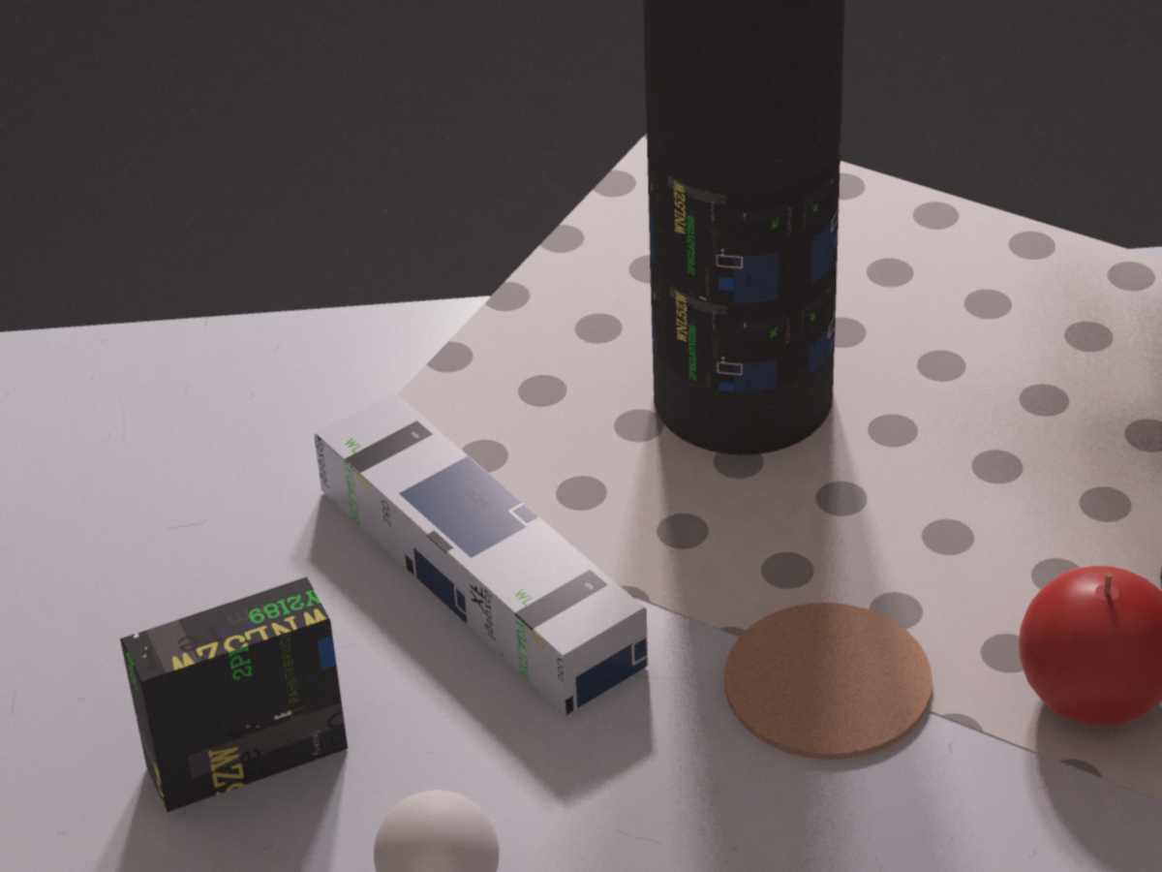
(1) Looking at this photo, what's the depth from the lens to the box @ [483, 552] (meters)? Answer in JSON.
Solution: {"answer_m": 1.25}
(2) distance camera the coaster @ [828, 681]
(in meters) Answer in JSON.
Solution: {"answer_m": 1.23}
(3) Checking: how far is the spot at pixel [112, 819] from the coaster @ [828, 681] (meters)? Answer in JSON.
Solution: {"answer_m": 0.31}
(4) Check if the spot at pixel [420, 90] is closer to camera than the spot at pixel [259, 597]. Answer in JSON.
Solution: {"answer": false}
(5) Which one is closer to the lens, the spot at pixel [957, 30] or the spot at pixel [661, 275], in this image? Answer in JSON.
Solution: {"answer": "spot at pixel [661, 275]"}
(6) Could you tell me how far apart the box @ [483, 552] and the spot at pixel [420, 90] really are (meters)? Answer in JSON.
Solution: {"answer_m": 1.96}
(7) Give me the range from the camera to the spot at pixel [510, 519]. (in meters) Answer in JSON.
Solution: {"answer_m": 1.27}
